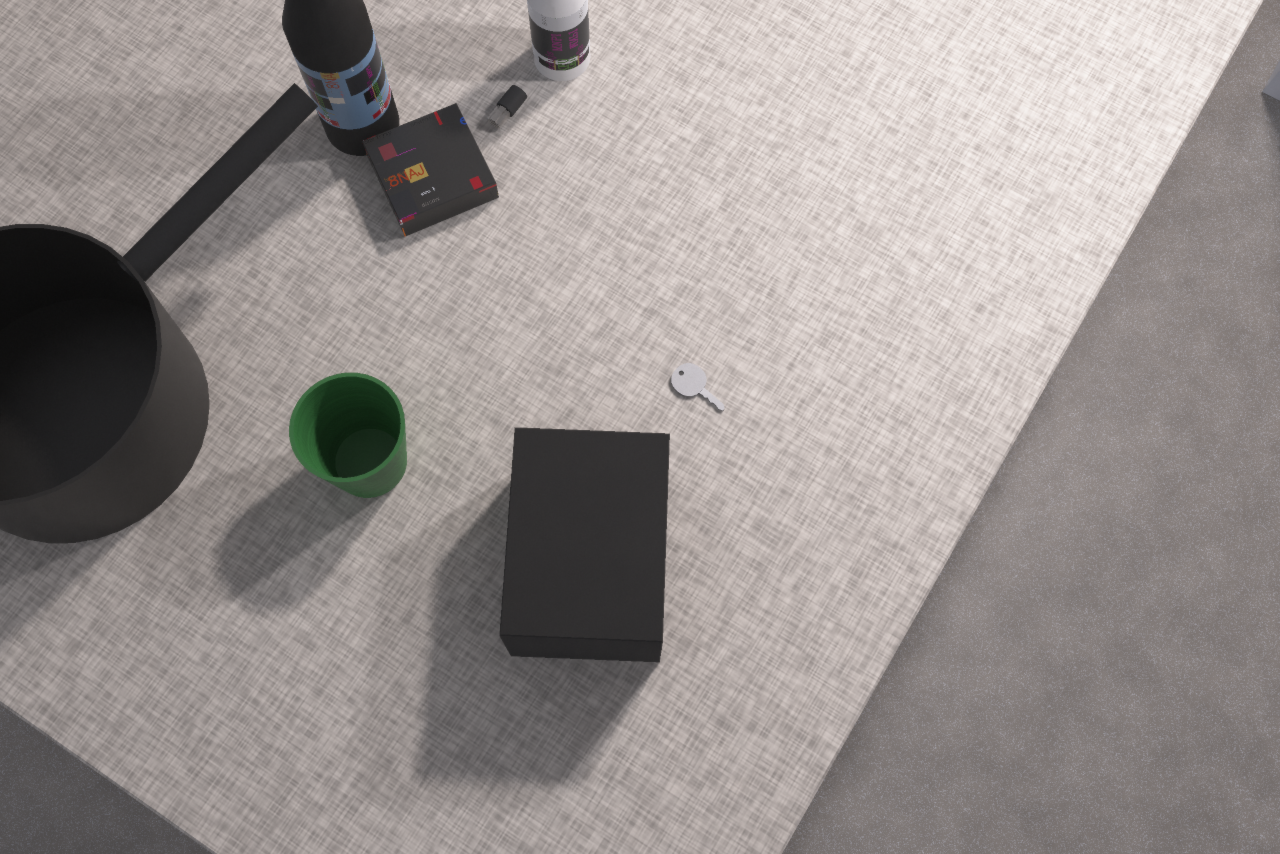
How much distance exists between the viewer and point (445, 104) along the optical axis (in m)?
1.061

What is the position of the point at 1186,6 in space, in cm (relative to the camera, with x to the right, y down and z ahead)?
(45.7, -35.2, 109.7)

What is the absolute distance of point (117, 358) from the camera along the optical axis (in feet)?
3.232

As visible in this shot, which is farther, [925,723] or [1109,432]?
[1109,432]

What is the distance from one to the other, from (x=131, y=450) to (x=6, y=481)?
0.512 feet

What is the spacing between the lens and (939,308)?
3.308 feet

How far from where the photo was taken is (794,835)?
1609 mm

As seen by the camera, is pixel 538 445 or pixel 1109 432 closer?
pixel 538 445

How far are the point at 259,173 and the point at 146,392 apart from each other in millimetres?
198

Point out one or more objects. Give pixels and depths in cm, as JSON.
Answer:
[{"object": "box", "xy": [431, 169], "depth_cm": 101.3}, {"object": "cup", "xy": [351, 434], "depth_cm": 96.8}]

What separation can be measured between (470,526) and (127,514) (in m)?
0.241

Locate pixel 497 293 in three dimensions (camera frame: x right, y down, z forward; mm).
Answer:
(-110, -103, 1009)

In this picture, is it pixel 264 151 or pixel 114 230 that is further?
pixel 114 230

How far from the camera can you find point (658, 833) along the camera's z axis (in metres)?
0.884

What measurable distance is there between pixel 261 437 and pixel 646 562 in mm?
318

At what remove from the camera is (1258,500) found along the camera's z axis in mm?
1750

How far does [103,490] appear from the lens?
0.874 metres

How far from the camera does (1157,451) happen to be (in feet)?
5.808
